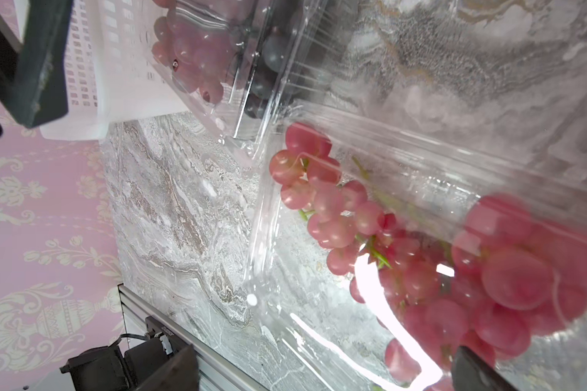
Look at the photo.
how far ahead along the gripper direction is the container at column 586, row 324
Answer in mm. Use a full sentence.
The container at column 586, row 324 lies ahead of the gripper tips, along the gripper axis, by 31 mm.

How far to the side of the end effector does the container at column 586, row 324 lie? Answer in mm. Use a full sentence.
Centering the tool tip on the container at column 586, row 324 calls for a sideways translation of 131 mm to the right.

